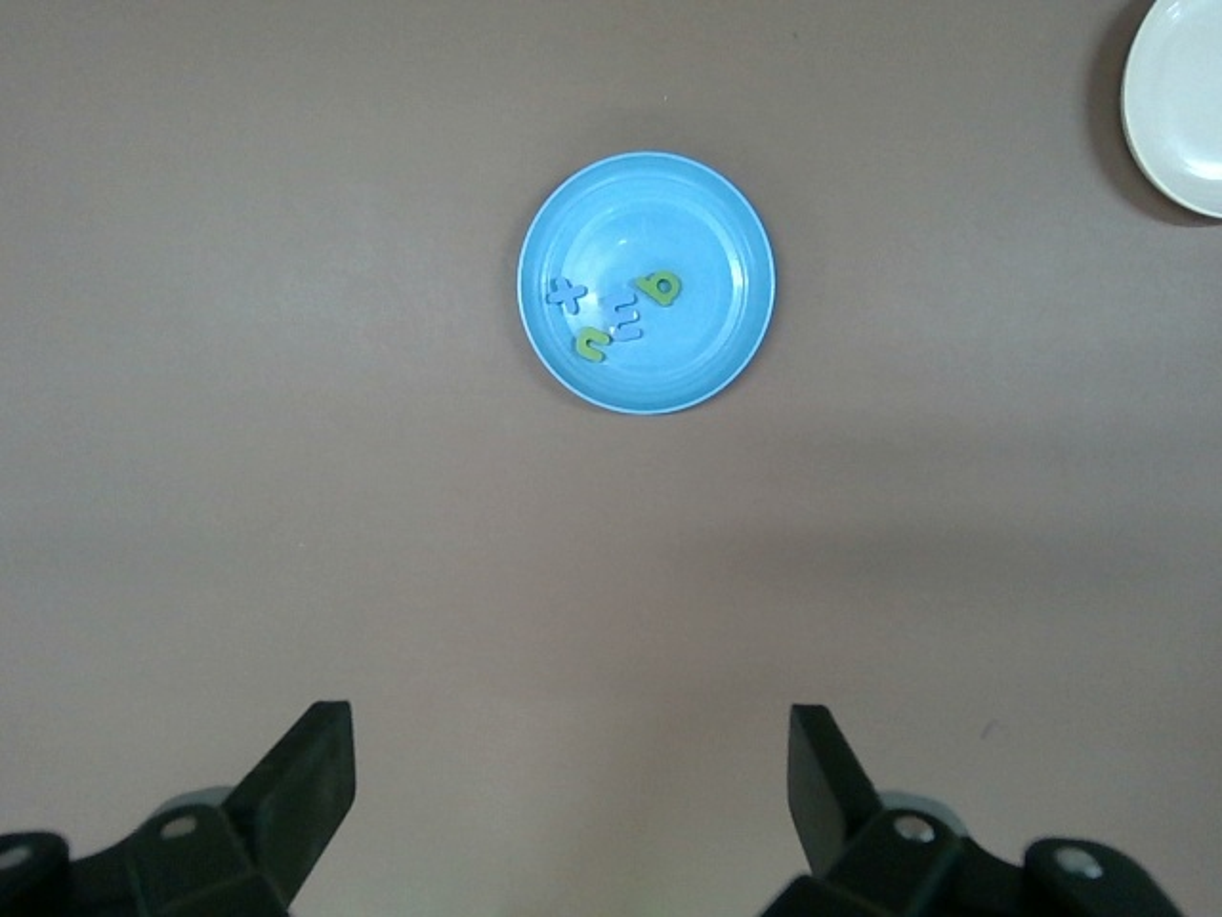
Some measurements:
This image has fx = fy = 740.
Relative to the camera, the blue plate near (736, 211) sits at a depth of 56.8 centimeters.
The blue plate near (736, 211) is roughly 20.1 centimeters across.
